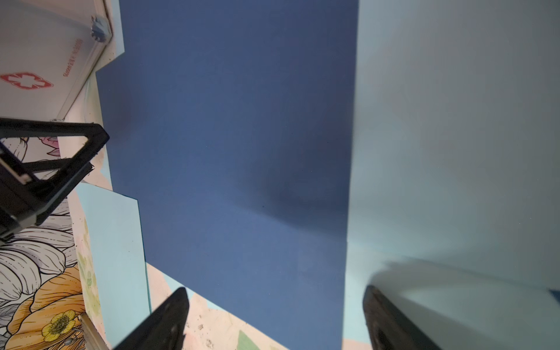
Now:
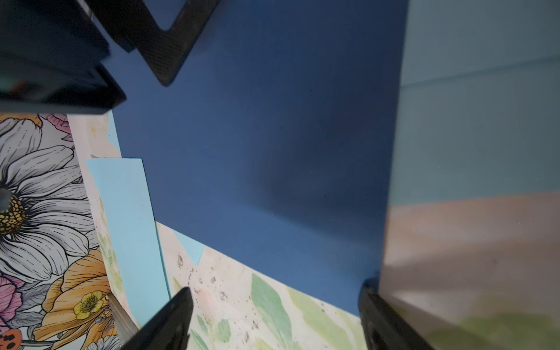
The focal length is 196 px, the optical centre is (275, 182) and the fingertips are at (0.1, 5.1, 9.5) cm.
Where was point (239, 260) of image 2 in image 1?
[227, 309]
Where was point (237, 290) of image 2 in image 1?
[224, 341]
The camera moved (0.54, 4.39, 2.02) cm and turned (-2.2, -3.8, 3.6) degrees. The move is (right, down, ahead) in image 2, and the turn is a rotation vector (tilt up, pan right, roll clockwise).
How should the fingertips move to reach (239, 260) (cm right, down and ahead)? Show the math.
Same point in image 1: (227, 309)
Lens distortion: small, but non-square pixels can throw off triangulation
Depth: about 14.9 cm
Right of the camera: about -2.7 cm
Down from the camera: about 5.5 cm
Offset = (right, down, depth) - fingertips = (-2.7, 5.5, 14.9) - (0.1, 5.1, 9.5) = (-2.8, 0.4, 5.4) cm
If I closed now, would that point be between the fingertips? no
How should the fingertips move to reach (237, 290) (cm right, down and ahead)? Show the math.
Same point in image 1: (224, 341)
Lens distortion: small, but non-square pixels can throw off triangulation
Depth: about 15.8 cm
Right of the camera: about -3.0 cm
Down from the camera: about 8.1 cm
Offset = (right, down, depth) - fingertips = (-3.0, 8.1, 15.8) - (0.1, 5.1, 9.5) = (-3.1, 3.0, 6.3) cm
If I closed now, would that point be between the fingertips? no
